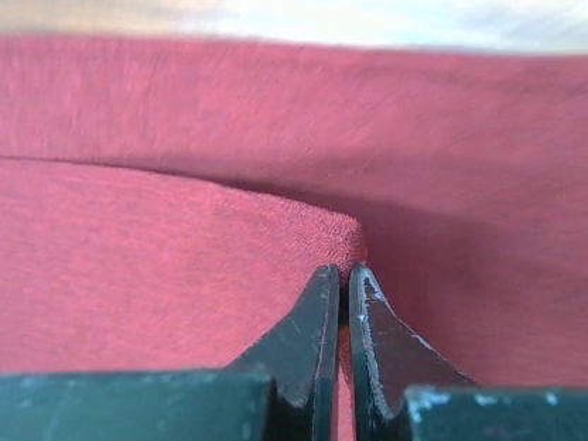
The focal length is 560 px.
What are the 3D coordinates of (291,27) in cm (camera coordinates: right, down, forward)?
(-0.1, -7.3, 21.0)

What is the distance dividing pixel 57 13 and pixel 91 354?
16.8cm

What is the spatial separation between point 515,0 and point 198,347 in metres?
0.190

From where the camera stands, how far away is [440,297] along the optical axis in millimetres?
193

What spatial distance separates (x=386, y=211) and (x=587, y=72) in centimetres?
8.0

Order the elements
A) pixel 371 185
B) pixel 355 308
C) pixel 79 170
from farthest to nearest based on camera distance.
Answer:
pixel 79 170 → pixel 371 185 → pixel 355 308

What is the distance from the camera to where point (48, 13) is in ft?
0.910

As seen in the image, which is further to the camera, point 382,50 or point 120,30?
point 120,30

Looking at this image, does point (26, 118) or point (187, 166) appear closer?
point (187, 166)

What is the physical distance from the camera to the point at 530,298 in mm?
176

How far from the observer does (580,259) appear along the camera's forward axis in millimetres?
167

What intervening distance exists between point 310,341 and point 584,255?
0.115 meters

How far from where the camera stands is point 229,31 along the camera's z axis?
22.5 cm

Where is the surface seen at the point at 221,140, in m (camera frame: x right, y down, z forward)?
(-0.030, -0.033, 0.233)

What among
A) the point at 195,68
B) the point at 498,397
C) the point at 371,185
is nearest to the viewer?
the point at 498,397

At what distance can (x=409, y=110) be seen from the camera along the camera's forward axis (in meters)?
0.190

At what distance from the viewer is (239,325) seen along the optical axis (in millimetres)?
240

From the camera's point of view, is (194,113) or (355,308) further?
(194,113)

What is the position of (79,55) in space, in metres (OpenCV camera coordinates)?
(-0.100, -0.077, 0.269)

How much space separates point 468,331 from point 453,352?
0.033 ft

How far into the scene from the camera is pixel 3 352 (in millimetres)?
331

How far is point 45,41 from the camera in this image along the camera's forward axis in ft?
0.919

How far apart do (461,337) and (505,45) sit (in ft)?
0.325
